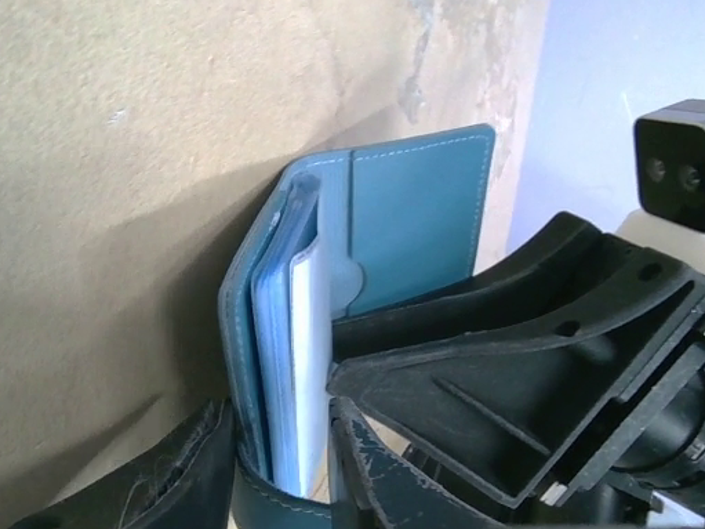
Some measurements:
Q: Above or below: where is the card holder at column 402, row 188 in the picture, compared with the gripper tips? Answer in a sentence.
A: The card holder at column 402, row 188 appears above the gripper tips in the picture.
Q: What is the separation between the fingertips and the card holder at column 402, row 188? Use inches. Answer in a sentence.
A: The distance from the fingertips to the card holder at column 402, row 188 is 3.7 in.
